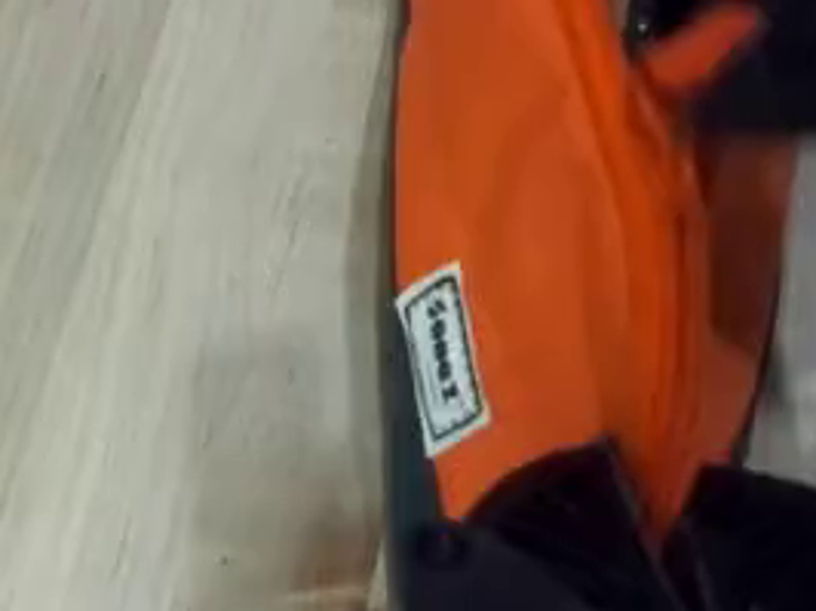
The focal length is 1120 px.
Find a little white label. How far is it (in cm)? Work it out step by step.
Location: (431, 302)
Opposite edges: (426, 276), (459, 442)
Apparent size = √((459 - 426)² + (442 - 276)²) = 169 px
Actual size ≈ 3.5 cm
Depth = focal length × actual size / apparent size = 1120 × 3.5 / 169 = 23.2 cm
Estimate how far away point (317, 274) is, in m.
0.295
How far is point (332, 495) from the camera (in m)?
0.276
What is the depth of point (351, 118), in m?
0.311
